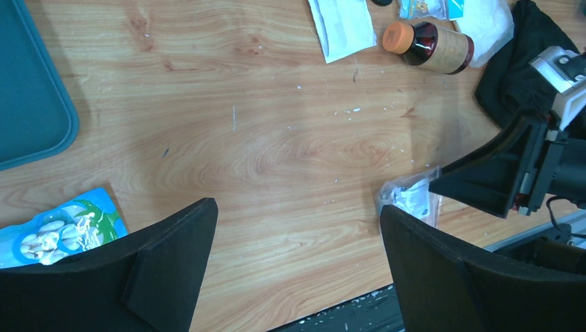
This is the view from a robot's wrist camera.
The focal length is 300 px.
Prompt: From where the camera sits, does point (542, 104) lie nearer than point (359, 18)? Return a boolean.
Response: false

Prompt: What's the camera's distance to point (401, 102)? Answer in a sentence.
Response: I'd say 344 millimeters.

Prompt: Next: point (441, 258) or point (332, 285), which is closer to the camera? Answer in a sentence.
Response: It looks like point (441, 258) is nearer.

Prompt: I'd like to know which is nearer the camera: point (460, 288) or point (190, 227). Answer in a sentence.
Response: Pretty sure it's point (460, 288).

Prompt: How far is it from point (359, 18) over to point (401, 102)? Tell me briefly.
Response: approx 104 millimeters

